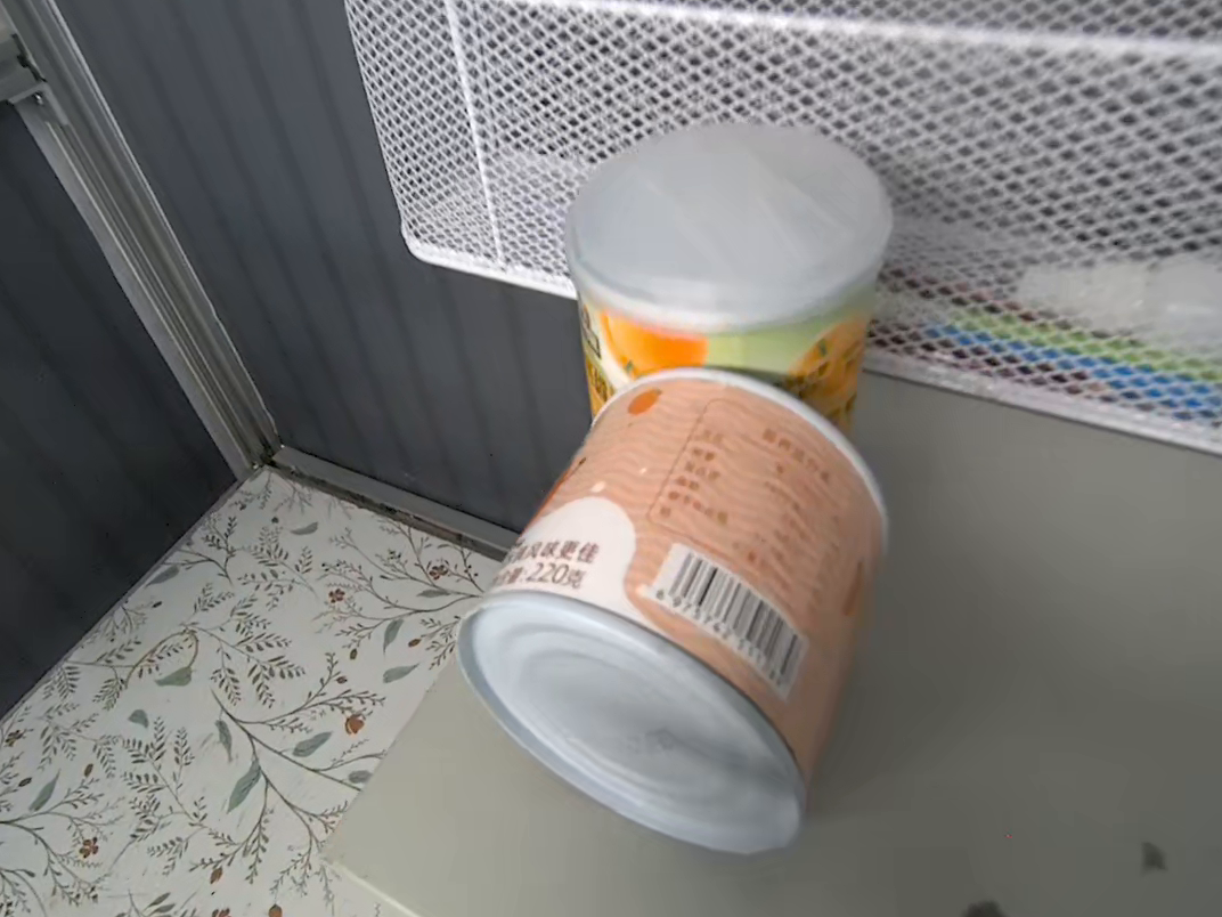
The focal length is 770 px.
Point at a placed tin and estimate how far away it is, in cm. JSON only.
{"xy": [657, 639], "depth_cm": 12.6}
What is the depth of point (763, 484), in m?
0.14
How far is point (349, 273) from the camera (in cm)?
59.6
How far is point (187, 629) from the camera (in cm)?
68.2
